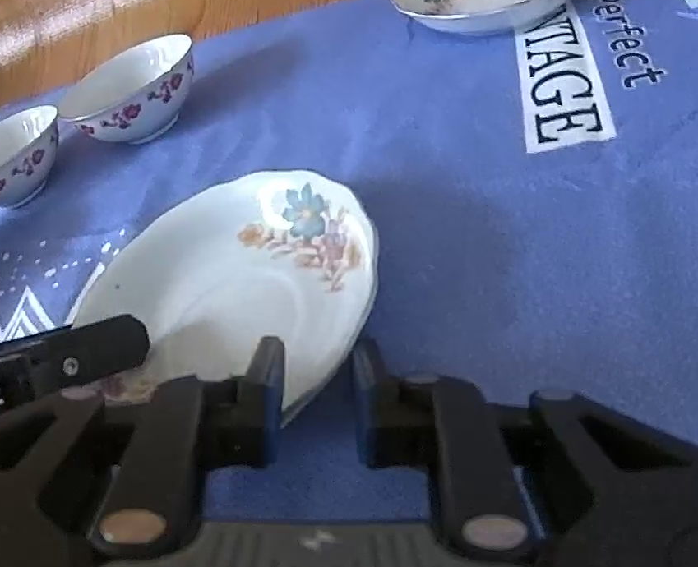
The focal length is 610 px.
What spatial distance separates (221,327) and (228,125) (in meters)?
0.165

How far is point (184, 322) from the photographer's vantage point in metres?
0.196

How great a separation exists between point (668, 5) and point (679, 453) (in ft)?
0.904

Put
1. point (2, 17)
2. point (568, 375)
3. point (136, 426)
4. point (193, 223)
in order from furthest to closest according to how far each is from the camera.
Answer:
point (2, 17) > point (193, 223) > point (568, 375) > point (136, 426)

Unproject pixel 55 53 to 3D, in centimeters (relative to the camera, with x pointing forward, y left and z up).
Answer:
(52.7, 29.1, 22.2)

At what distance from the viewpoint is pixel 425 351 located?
177 millimetres

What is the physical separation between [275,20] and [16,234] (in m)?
0.236

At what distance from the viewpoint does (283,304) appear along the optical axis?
18.5cm

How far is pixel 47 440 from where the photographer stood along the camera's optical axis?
7.2 cm

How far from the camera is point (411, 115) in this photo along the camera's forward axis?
265 mm

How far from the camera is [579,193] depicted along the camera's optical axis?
0.197m

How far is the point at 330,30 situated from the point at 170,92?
112mm

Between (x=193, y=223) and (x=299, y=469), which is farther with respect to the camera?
(x=193, y=223)

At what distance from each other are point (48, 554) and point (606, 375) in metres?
0.137

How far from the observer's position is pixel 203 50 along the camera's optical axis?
0.418 m

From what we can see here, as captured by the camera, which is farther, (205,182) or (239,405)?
(205,182)

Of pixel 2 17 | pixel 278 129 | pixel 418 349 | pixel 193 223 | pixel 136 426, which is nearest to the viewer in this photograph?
pixel 136 426

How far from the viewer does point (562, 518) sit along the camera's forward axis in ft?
0.236

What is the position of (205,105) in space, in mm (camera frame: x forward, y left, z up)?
(346, 85, 105)

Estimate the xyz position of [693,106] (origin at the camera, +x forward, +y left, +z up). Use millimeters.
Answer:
(201, -133, 63)

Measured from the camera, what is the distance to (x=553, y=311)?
0.170 meters

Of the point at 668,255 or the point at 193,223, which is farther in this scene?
the point at 193,223

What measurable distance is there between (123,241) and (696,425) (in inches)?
9.64
